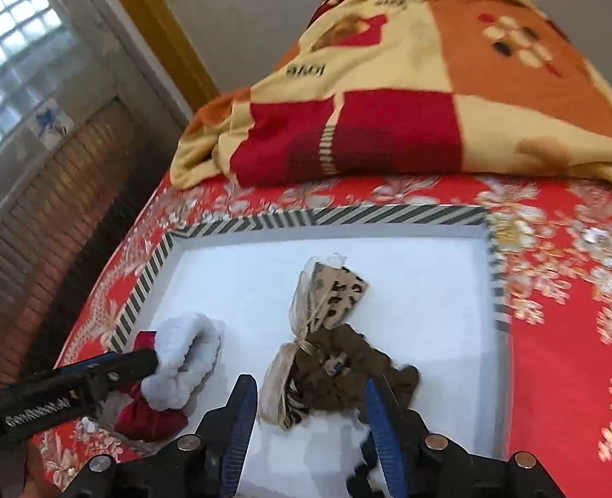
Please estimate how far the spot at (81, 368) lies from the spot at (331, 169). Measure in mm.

294

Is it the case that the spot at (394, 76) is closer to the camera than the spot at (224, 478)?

No

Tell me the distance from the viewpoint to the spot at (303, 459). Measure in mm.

165

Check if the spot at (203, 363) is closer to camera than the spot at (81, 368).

No

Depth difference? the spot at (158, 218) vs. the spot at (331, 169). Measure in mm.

122

